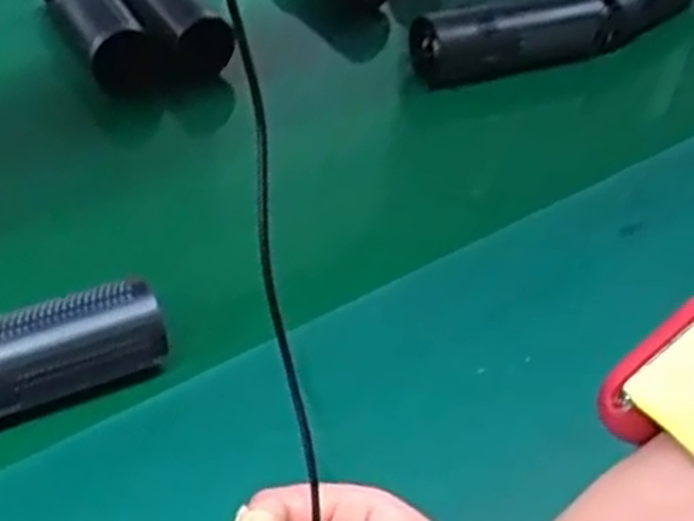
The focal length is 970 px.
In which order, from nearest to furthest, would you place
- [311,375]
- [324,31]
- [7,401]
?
1. [7,401]
2. [311,375]
3. [324,31]

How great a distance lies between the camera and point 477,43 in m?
0.800

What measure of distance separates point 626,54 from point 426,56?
221 mm

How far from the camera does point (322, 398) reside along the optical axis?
0.621 metres

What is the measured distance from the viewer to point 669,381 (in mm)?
185

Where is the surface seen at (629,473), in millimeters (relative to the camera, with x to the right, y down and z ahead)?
(55, 42, 190)

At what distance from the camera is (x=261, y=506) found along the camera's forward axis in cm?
35.5

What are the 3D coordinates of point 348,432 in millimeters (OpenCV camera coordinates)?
(1, 112, 633)

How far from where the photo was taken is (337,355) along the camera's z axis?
0.616 meters

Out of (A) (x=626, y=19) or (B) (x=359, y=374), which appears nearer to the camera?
(B) (x=359, y=374)

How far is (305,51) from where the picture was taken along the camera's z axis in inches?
41.13

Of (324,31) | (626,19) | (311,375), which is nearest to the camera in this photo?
(311,375)

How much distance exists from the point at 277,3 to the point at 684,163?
477 millimetres

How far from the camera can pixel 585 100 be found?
924mm

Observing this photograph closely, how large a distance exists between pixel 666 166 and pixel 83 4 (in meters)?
0.494

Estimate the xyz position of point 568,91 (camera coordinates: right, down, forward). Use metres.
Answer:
(0.199, -0.152, 0.892)

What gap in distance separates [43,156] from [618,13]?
1.631 feet

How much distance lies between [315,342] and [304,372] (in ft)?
0.068

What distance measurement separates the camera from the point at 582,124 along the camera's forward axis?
0.976 meters

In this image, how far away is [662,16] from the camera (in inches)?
35.20

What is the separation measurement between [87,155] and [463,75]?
12.32 inches

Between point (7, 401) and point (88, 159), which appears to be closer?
point (7, 401)

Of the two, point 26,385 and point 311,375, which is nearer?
point 26,385
